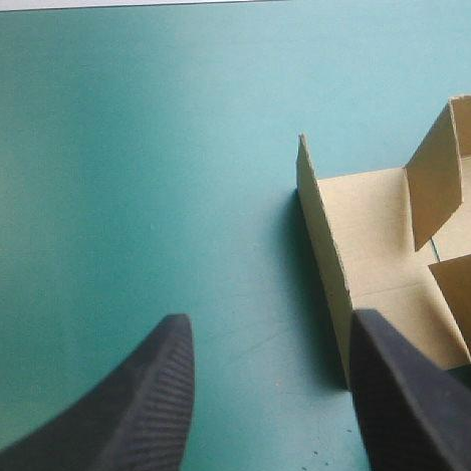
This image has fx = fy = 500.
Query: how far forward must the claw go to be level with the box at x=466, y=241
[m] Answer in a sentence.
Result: Along where the gripper points, the separation between its tips and the box at x=466, y=241 is 0.294 m.
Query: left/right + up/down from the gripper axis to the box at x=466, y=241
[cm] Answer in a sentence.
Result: To center the box at x=466, y=241 on the tool axis, the gripper moves 17.4 cm to the right and 10.2 cm down.
